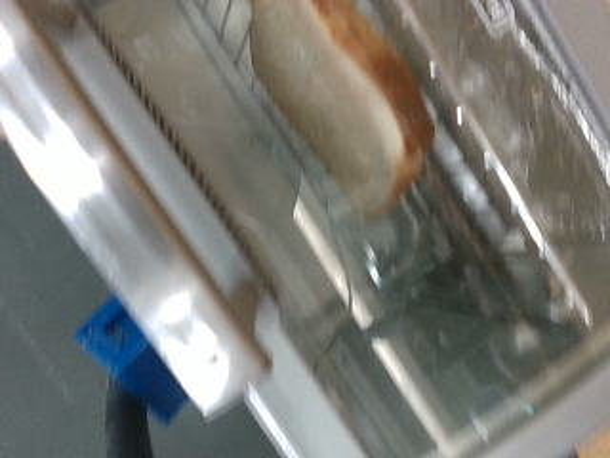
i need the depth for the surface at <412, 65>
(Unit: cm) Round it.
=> 21
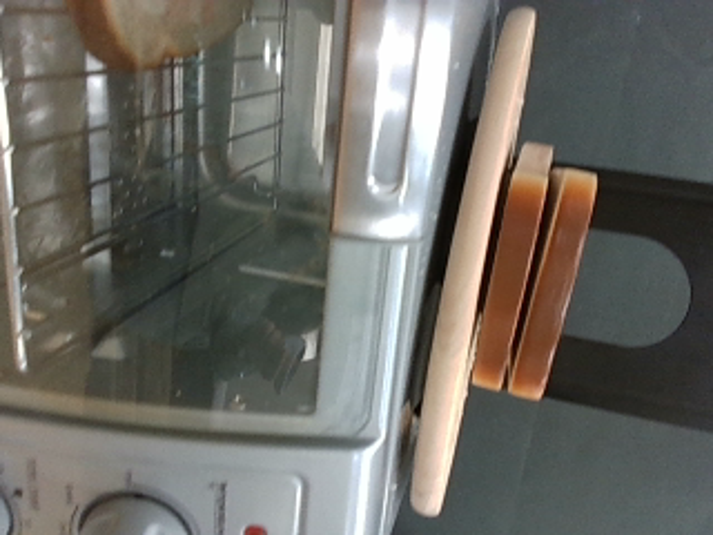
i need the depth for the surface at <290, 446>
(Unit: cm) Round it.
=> 21
